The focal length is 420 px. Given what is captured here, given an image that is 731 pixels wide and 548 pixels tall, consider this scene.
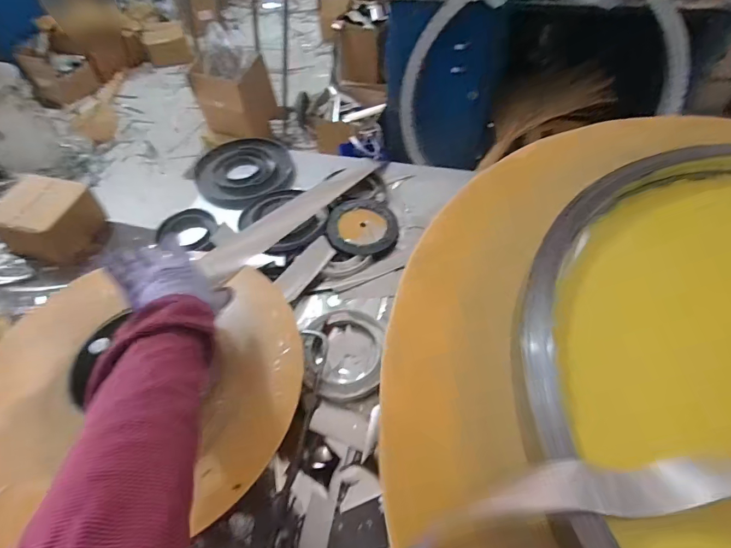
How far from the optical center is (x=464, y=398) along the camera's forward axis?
48.0cm

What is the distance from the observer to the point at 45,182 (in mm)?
1403

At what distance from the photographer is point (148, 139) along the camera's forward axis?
6.934 ft

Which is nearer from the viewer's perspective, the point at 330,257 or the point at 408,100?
the point at 330,257

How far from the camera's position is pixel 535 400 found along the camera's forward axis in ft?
1.47

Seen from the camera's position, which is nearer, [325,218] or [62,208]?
[325,218]

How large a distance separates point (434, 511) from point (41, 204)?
1561 mm

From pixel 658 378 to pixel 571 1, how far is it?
119.3 cm

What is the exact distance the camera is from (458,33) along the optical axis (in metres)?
1.45

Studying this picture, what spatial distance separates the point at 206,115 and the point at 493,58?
1136mm

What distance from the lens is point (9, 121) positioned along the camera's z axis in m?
1.78

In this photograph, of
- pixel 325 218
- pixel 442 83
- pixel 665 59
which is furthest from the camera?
pixel 442 83

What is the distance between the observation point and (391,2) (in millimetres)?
1462

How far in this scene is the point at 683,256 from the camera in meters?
0.70

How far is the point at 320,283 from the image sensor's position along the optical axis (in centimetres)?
65.4

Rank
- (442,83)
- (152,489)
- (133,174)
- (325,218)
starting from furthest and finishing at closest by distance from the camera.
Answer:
(133,174), (442,83), (325,218), (152,489)

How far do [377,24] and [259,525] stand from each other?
6.718ft

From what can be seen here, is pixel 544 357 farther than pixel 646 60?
No

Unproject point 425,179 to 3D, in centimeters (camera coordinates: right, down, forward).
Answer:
(11.4, -18.0, 80.4)

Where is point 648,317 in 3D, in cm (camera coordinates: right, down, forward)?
(51.6, 7.9, 76.9)

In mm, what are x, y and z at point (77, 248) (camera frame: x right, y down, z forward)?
(-994, -86, 1426)

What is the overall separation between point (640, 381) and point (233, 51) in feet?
5.91

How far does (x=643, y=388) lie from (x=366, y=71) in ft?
5.96
